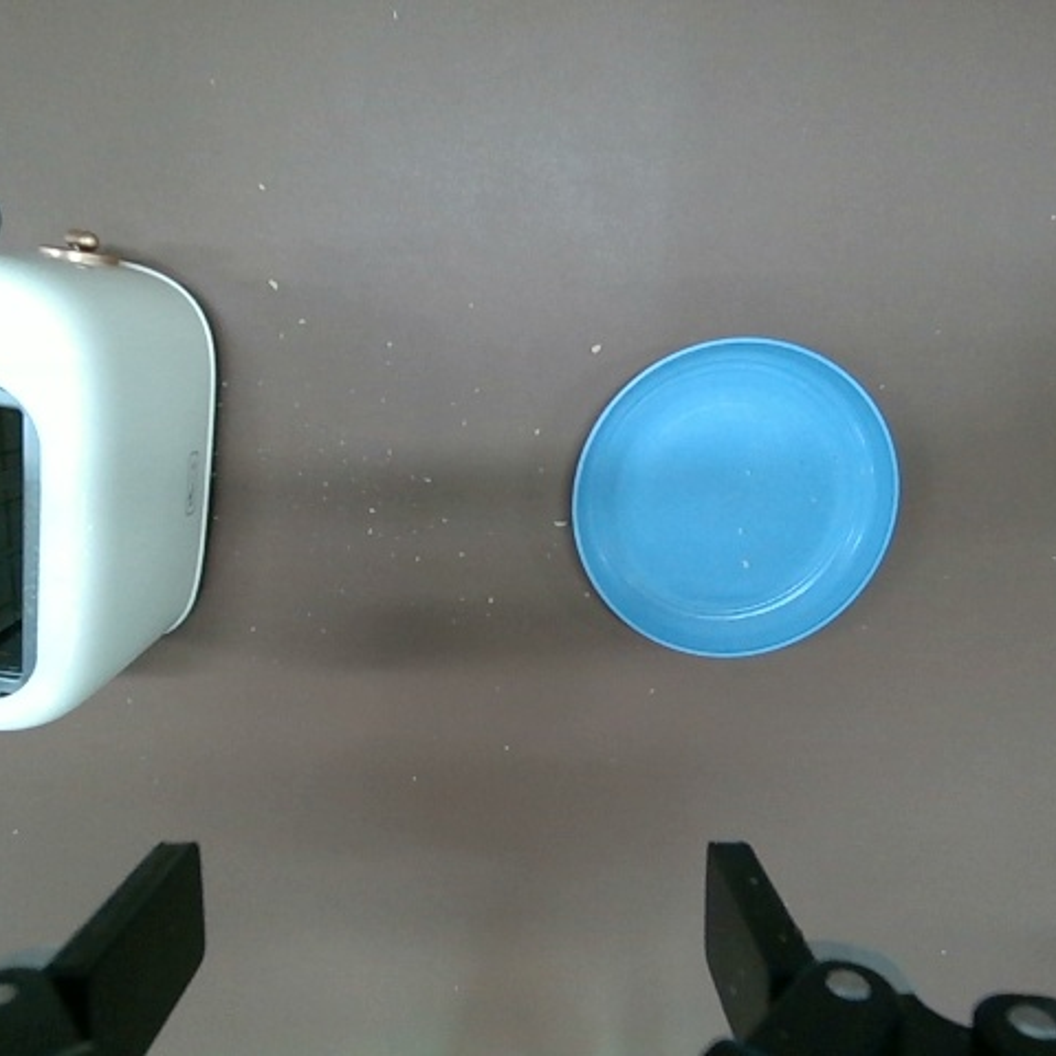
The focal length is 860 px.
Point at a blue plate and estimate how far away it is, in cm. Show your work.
Location: (735, 493)
Opposite edges: (573, 498), (896, 498)
Apparent size = 896 - 573 = 323 px
True size ≈ 19.9 cm
Distance from the camera = focal length × true size / apparent size = 860 × 19.9 / 323 = 53.0 cm
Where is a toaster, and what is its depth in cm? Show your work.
Location: (56, 364)
Opposite edges: (7, 256), (7, 729)
Apparent size = 729 - 256 = 473 px
True size ≈ 21.8 cm
Distance from the camera = focal length × true size / apparent size = 860 × 21.8 / 473 = 39.6 cm
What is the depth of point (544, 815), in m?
0.60
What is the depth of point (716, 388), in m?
0.51
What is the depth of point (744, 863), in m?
0.14
